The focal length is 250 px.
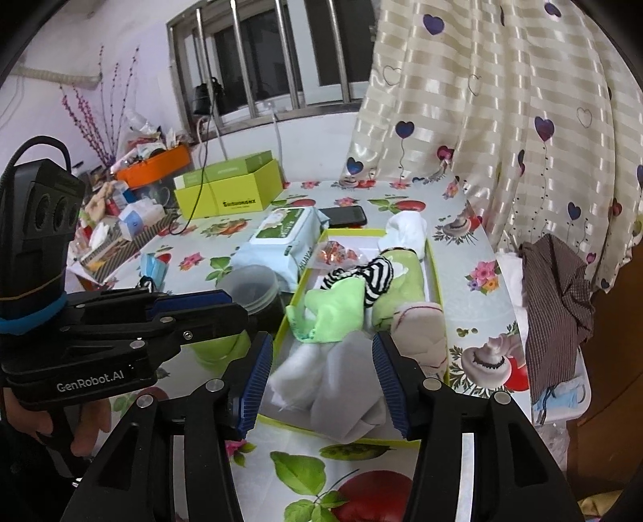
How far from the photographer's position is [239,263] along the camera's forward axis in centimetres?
30.9

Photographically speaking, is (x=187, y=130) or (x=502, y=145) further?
(x=187, y=130)

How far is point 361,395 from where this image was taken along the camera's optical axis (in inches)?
5.97

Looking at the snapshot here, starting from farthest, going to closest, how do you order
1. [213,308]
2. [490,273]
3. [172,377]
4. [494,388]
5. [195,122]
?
1. [195,122]
2. [490,273]
3. [172,377]
4. [494,388]
5. [213,308]

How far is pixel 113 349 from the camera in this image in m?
0.069

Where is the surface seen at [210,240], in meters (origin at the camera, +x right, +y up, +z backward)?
(-0.233, 0.069, -0.485)

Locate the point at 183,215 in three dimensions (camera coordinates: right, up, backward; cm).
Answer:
(-39.4, 16.6, -62.0)

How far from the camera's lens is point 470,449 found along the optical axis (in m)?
0.135

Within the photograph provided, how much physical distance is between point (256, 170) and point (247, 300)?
41.7cm

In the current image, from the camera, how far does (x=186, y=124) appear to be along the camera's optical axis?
659mm

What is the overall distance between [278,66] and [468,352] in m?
0.822

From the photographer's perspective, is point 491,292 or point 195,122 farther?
point 195,122

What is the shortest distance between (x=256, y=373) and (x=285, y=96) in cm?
78.0

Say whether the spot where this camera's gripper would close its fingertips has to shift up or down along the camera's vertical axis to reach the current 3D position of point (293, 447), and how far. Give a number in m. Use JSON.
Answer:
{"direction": "down", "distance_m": 0.108}

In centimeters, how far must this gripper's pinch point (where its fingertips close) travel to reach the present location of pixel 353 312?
10.4

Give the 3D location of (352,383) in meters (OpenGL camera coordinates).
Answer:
(0.022, -0.076, -0.159)

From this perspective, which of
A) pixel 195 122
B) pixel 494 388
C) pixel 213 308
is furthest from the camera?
pixel 195 122

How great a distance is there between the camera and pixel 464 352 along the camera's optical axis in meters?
0.212

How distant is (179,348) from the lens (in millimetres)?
106

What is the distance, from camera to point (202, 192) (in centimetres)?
55.7

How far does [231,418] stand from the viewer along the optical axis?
0.216ft

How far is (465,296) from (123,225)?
0.840m

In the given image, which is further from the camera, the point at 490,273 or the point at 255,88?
the point at 255,88

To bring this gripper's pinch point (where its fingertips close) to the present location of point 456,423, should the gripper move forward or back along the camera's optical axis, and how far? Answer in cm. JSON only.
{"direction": "back", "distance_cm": 7.5}

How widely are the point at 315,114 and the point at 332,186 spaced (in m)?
0.207

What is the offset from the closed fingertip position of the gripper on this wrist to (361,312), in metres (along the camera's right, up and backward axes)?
(0.037, -0.001, -0.100)

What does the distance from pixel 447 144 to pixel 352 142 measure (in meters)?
0.236
